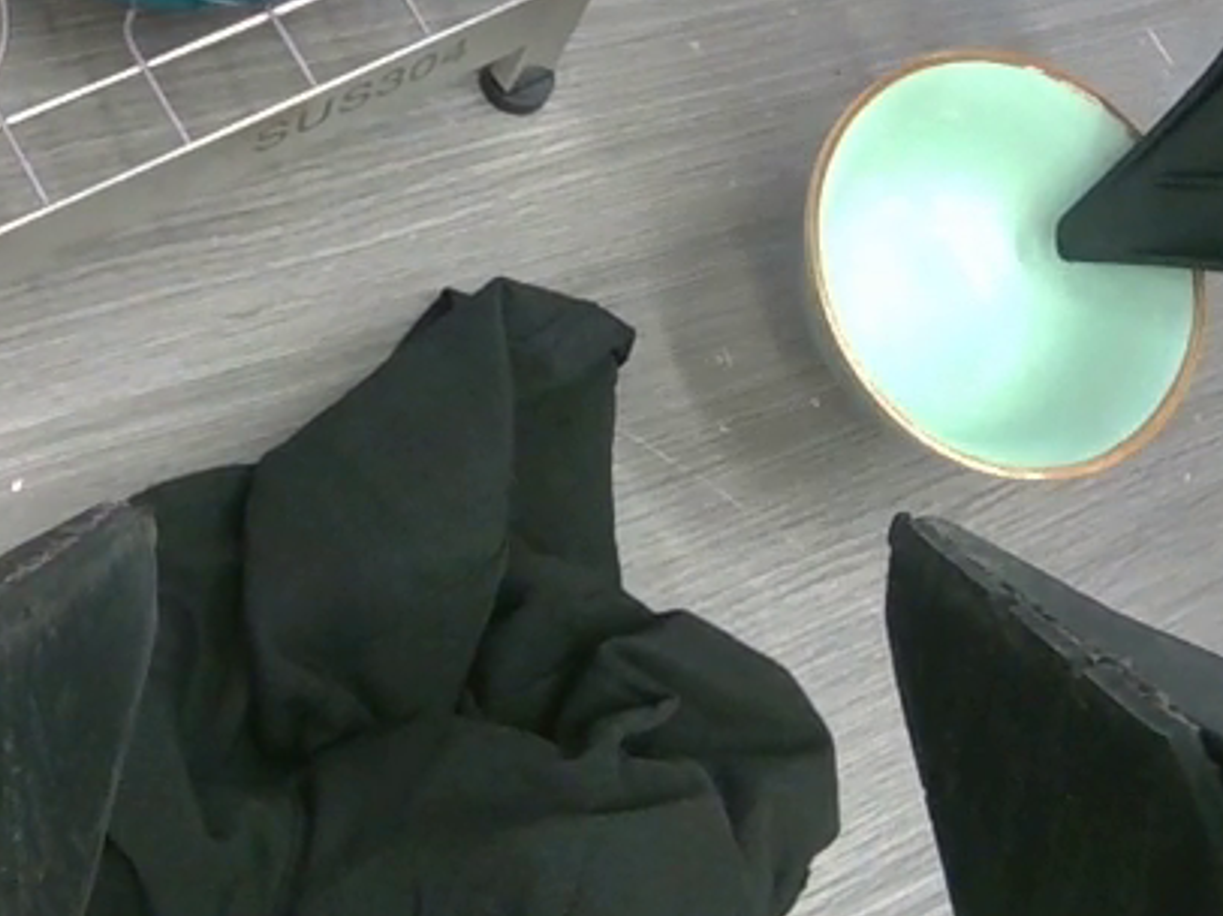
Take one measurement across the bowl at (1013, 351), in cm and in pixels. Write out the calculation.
Actual size ≈ 12.1 cm
Opposite edges: (903, 70), (1087, 470)
Size in the image = √((1087 − 903)² + (470 − 70)²) = 440 px
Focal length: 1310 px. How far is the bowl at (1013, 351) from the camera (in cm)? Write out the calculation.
Depth = focal length × actual size / size in the image = 1310 × 12.1 / 440 = 36.0 cm
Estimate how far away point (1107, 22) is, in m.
0.509
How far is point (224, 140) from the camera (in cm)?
30.2
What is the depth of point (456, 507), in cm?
31.3
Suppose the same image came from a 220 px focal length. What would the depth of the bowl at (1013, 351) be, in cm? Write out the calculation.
Depth = focal length × actual size / size in the image = 220 × 12.1 / 440 = 6.0 cm
